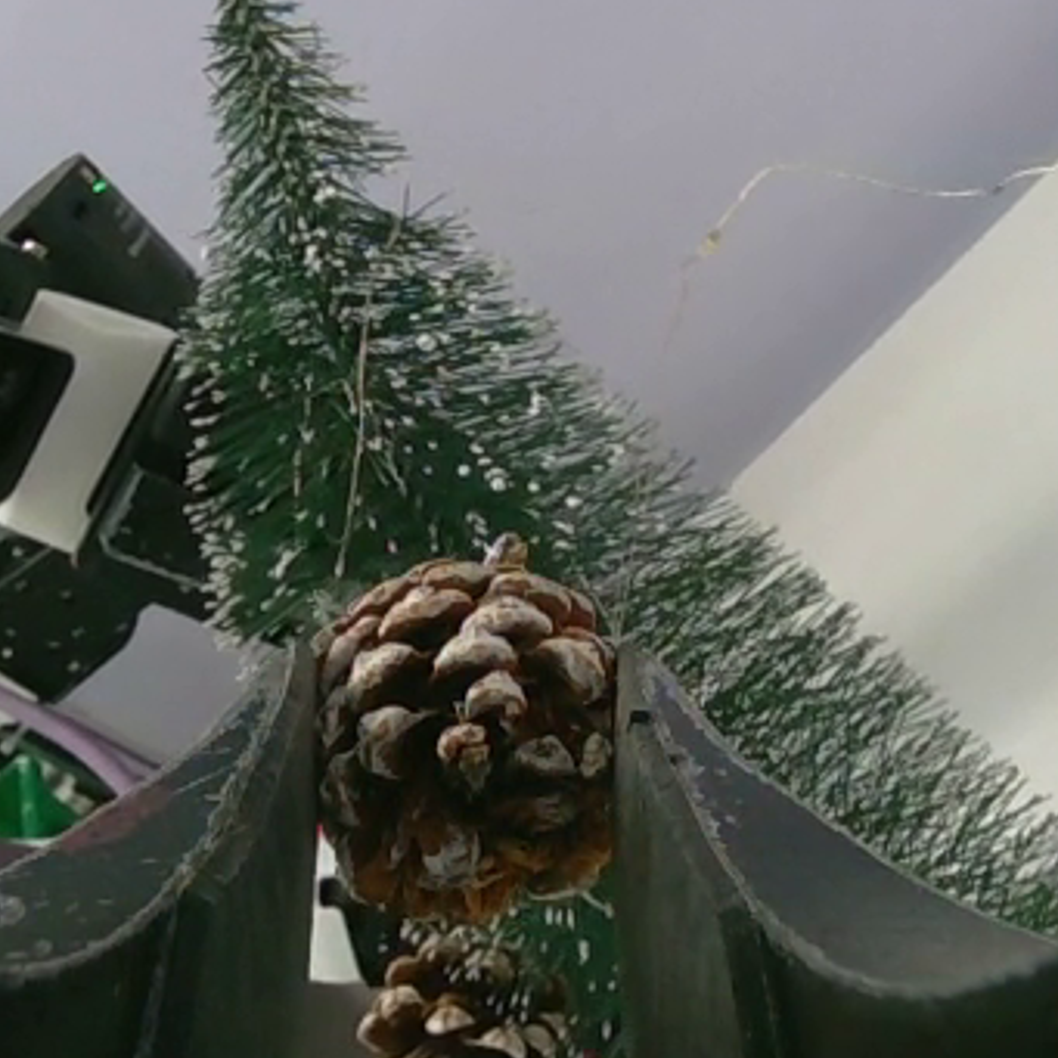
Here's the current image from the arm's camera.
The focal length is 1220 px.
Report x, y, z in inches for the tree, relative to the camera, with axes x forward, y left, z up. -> [8.3, 0.8, 0.7]
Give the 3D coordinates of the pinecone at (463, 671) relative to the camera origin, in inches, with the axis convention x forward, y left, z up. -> [5.4, 0.2, -0.7]
